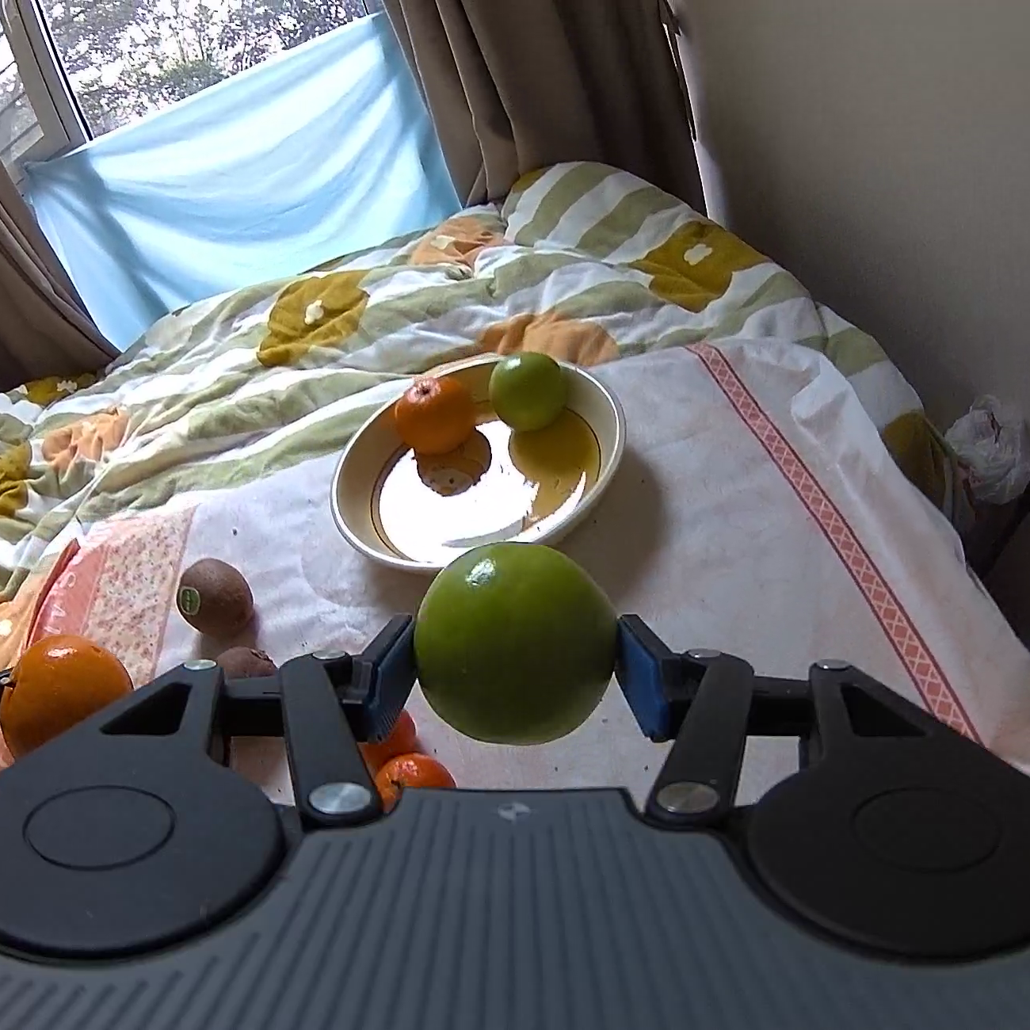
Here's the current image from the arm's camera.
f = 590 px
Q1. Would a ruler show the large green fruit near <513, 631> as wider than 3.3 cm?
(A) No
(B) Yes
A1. (B)

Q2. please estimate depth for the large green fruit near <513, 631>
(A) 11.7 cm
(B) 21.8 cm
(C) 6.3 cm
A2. (A)

